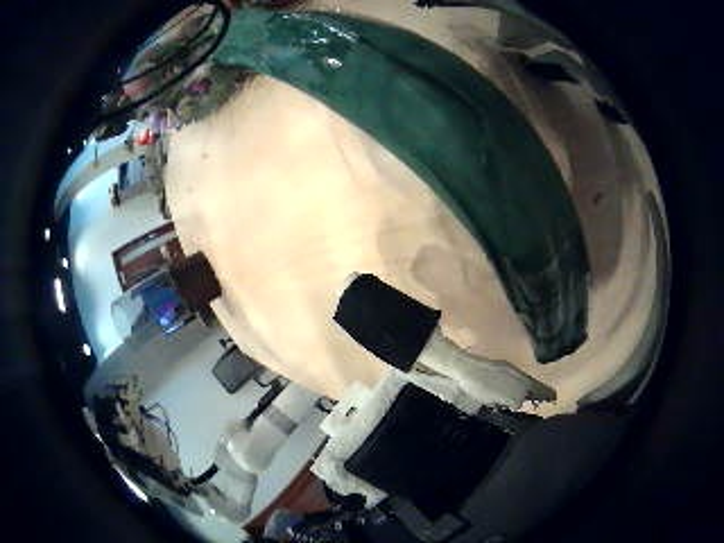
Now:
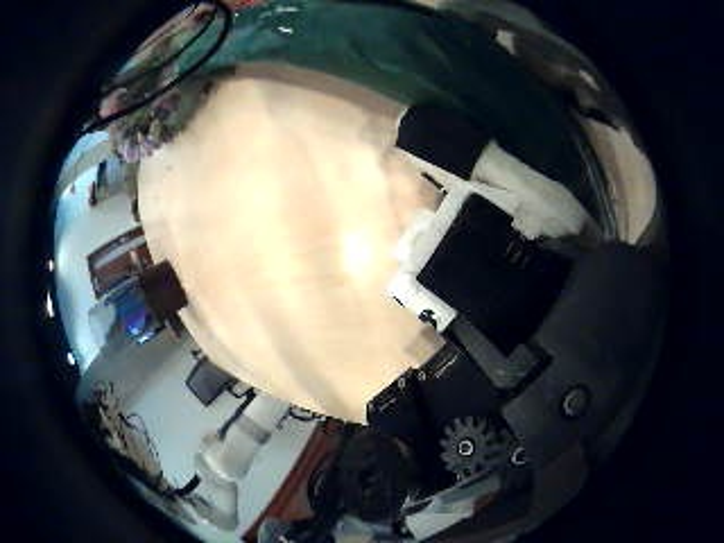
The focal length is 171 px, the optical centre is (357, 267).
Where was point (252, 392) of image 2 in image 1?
[278, 382]
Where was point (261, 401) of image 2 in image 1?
[291, 392]
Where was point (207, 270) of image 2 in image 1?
[243, 260]
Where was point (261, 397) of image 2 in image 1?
[291, 387]
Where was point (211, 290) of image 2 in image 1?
[248, 281]
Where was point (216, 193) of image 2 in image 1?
[256, 178]
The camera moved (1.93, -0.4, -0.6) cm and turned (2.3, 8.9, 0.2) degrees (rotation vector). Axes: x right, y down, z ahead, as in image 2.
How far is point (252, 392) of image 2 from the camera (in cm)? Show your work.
Same point in image 1: (278, 382)
Lens distortion: too large to triangulate
Depth by eye ≈ 120.2 cm
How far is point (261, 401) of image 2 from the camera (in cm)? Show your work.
Same point in image 1: (291, 392)
Lens distortion: too large to triangulate
Depth by eye ≈ 34.1 cm
